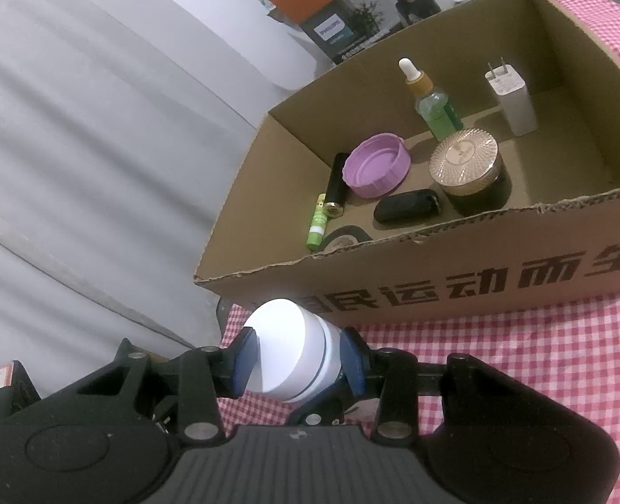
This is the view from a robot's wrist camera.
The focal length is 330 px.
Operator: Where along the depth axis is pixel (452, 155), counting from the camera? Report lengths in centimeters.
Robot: roughly 21.1 cm
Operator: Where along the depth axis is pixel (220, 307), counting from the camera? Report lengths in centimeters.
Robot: roughly 131.0 cm
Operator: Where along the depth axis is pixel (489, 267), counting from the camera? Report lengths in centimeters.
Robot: roughly 13.2 cm
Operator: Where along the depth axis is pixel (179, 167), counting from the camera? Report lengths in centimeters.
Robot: roughly 119.5 cm
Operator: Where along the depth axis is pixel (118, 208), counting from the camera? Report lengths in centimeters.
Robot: roughly 102.8 cm
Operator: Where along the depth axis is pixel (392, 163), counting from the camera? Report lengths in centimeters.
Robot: roughly 28.5 cm
